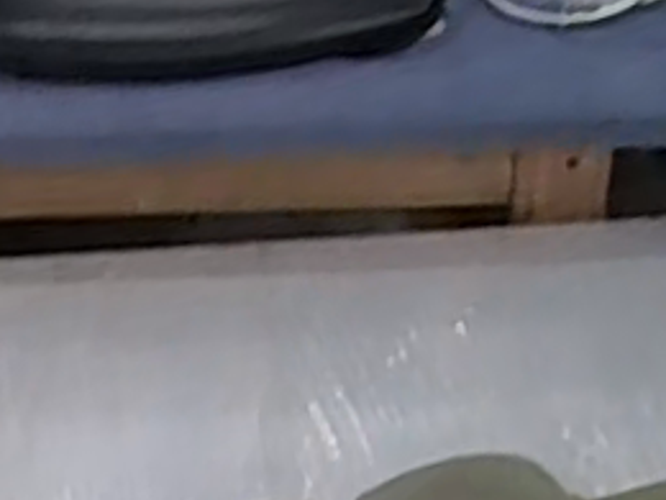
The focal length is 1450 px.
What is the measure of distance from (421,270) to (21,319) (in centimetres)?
34.2

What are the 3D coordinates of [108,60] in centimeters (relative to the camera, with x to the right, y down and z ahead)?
(-19.7, -16.7, 127.8)

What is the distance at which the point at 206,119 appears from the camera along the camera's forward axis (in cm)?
130.3

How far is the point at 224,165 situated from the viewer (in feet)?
4.30

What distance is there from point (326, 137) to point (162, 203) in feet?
0.53

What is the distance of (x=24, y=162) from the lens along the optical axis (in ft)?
4.21

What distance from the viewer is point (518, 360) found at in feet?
3.76

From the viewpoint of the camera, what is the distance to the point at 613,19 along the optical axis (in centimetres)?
129.0

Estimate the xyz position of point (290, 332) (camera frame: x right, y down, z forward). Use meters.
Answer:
(-0.034, 0.067, 1.188)

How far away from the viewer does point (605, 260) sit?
123.6 cm

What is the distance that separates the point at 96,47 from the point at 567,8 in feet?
1.37

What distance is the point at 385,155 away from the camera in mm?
1296

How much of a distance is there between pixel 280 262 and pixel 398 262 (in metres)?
0.10

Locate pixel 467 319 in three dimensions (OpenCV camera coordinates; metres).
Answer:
(0.111, 0.057, 1.194)

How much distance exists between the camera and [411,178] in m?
1.30

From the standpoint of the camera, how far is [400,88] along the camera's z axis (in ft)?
4.20
